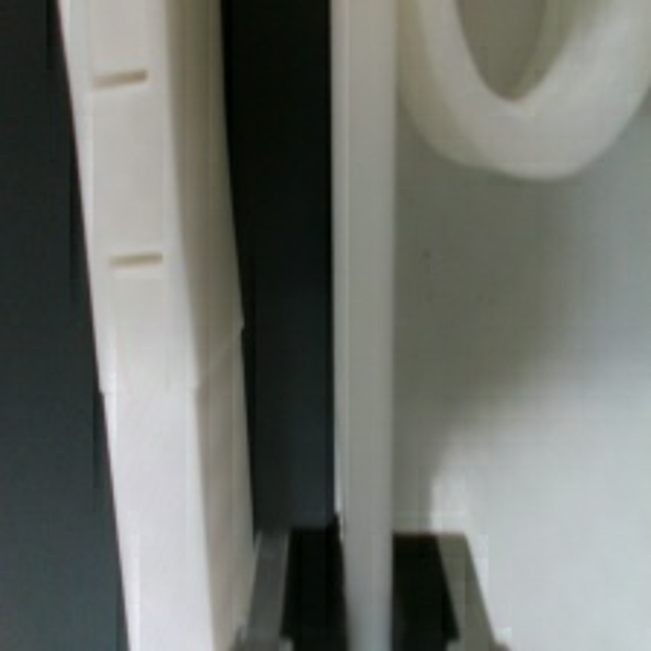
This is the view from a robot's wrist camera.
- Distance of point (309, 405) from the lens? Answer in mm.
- Close to 122 mm.
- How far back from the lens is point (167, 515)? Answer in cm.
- Its depth is about 10.0 cm.
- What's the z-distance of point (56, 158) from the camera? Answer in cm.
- I'd estimate 12.1 cm.
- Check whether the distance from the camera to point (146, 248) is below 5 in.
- Yep
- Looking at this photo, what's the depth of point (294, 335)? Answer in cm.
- Roughly 12.0 cm from the viewpoint.
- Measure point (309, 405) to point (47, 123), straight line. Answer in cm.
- ~8.0 cm
